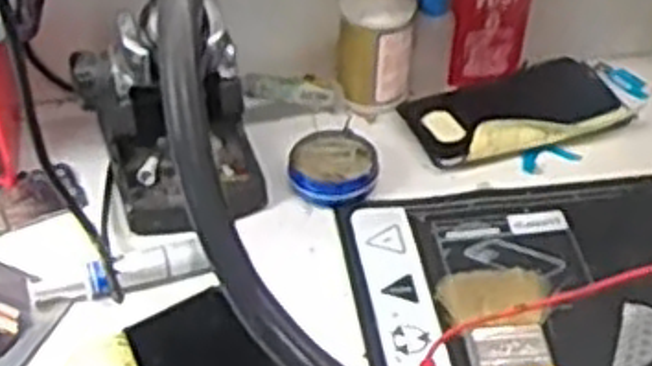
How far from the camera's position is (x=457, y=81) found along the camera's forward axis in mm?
824

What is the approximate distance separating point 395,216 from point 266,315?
12.77 inches

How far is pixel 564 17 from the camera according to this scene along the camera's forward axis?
824 millimetres

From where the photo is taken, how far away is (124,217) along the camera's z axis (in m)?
0.723

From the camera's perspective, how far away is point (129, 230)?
718 mm

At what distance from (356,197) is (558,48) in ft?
0.732

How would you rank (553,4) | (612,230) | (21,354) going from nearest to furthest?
1. (21,354)
2. (612,230)
3. (553,4)

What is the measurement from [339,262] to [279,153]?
0.105 metres

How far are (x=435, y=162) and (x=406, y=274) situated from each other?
0.114 metres

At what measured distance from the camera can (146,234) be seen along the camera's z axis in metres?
0.719

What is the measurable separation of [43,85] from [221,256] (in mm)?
433

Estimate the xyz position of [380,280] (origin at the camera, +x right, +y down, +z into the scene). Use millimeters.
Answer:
(35, 64, 686)

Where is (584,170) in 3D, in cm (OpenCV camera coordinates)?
(18.6, -0.9, 77.0)

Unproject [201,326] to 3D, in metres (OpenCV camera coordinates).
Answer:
(-0.098, 0.113, 0.828)

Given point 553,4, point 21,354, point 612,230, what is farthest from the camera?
point 553,4

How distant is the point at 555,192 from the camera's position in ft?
2.472

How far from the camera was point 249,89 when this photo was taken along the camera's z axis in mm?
764

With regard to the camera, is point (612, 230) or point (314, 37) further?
point (314, 37)

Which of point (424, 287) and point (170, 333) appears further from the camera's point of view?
point (170, 333)

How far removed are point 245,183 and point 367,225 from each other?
0.091 meters

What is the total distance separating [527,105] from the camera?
82.8 centimetres

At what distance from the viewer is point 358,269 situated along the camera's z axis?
695mm

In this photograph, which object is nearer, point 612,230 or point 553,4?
point 612,230
